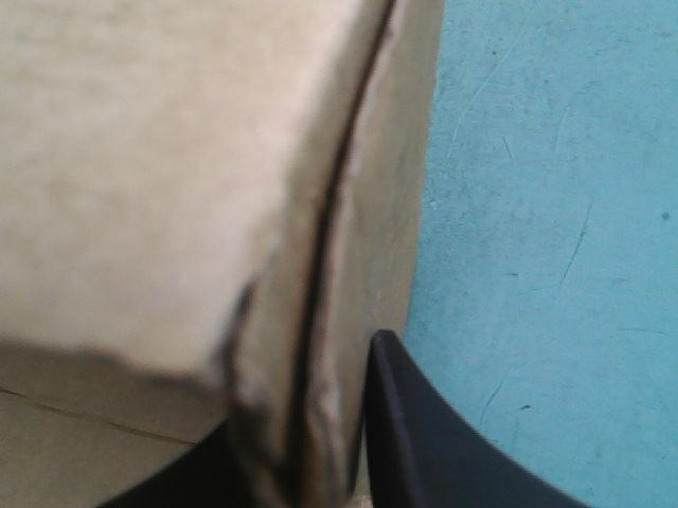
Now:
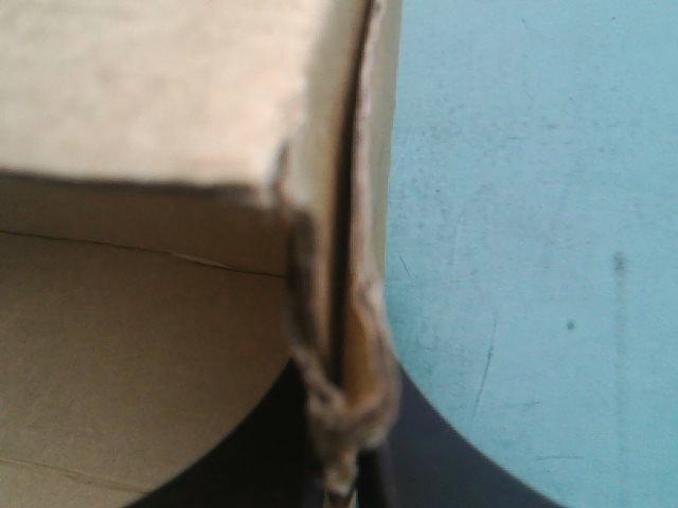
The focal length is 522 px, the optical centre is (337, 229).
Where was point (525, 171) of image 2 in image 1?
[636, 73]
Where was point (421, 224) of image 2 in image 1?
[526, 111]
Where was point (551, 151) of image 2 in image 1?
[663, 58]
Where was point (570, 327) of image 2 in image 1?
[665, 217]
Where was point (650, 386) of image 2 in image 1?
out of view
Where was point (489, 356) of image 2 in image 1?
[582, 234]
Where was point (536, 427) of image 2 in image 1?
[621, 300]
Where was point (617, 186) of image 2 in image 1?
out of view
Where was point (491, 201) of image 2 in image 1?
[598, 96]
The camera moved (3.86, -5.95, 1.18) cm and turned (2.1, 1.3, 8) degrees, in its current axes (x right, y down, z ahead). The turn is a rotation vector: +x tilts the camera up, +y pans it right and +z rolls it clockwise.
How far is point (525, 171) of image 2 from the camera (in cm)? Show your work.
Match in image 1: (636, 73)
Lens distortion: small
Corrected for the turn = (636, 73) rotated by (-2.1, -1.3, -8) degrees = (595, 57)
Shift in y = 57 − 171 = -114 px
Pixels from centre = 57 − 229 = -172 px
Depth = (focal length × move down − pixels from centre × move ahead) ÷ shift = (522 × (-5.95) − (-172) × 1.18) ÷ (-114) = (-3105.9 − (-202.96)) ÷ (-114) = -2902.94 ÷ (-114) = 25.5 cm
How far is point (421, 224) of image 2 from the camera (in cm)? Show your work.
Match in image 1: (526, 111)
Lens distortion: small
Corrected for the turn = (526, 111) rotated by (-2.1, -1.3, -8) degrees = (495, 108)
Shift in y = 108 − 224 = -116 px
Pixels from centre = 108 − 229 = -121 px
Depth = (focal length × move down − pixels from centre × move ahead) ÷ shift = (522 × (-5.95) − (-121) × 1.18) ÷ (-116) = (-3105.9 − (-142.78)) ÷ (-116) = -2963.12 ÷ (-116) = 25.5 cm
